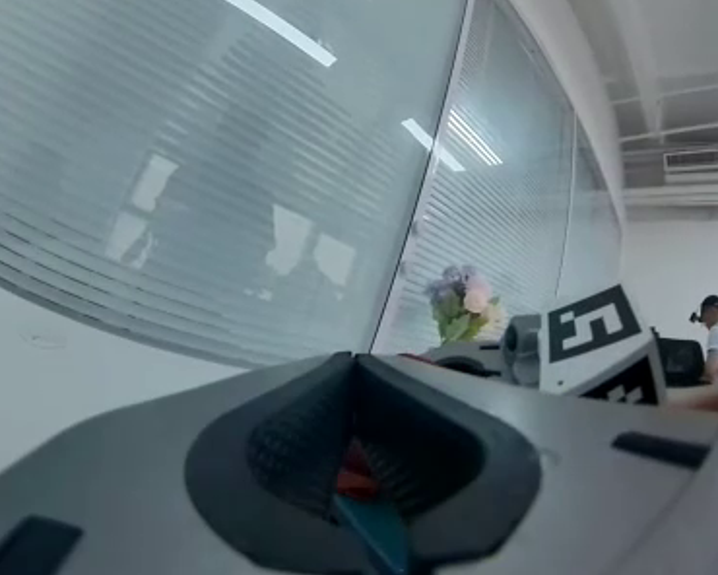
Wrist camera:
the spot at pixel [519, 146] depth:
91.6 cm
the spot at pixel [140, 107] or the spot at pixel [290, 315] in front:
the spot at pixel [140, 107]
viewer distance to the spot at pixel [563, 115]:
118.6 cm
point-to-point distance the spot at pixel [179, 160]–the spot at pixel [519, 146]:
108.0 cm
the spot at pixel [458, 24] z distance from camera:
64.4 cm
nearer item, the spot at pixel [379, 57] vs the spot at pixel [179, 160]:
the spot at pixel [179, 160]
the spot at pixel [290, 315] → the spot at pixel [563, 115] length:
165.8 cm
